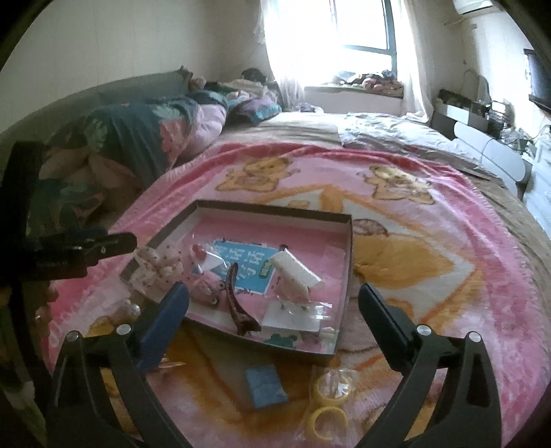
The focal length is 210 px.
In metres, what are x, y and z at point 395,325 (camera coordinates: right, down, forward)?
(0.052, 0.042, 0.072)

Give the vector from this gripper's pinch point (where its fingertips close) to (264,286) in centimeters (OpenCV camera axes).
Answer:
(-1.3, 4.1, 13.9)

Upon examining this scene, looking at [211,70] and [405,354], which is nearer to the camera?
[405,354]

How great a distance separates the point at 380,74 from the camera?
1.903 meters

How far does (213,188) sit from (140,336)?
1.614 feet

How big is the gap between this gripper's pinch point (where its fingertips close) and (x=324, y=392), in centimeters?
12.4

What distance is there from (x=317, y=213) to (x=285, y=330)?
0.195 m

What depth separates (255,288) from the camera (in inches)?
10.52

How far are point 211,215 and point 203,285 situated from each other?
7.88 inches

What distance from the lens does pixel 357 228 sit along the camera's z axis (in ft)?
1.146

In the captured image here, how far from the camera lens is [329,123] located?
3.679 ft

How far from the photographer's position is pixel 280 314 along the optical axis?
0.743ft

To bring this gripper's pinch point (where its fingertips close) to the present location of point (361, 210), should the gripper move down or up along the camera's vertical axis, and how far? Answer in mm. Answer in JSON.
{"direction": "up", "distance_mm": 68}

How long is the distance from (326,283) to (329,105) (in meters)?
2.743

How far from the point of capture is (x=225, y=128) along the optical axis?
118.6 cm

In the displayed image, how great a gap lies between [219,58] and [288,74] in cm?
105.5

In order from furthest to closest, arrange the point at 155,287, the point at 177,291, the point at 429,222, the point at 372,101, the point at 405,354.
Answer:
the point at 372,101
the point at 429,222
the point at 155,287
the point at 177,291
the point at 405,354

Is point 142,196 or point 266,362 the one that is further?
point 142,196

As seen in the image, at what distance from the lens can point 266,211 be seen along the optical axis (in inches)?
14.56

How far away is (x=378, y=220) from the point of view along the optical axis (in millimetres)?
361

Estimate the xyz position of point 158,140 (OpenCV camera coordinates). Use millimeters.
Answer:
(-339, -254, 520)

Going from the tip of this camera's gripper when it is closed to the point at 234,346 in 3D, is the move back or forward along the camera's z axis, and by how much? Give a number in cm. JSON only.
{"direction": "forward", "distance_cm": 7.3}

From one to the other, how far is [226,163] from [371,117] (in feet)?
4.031

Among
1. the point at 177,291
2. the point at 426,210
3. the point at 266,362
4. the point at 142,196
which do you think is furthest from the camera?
the point at 142,196

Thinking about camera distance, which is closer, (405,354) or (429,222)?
(405,354)

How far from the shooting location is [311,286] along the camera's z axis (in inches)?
8.52

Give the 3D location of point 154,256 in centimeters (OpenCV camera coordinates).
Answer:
(-17.7, 4.5, 27.7)
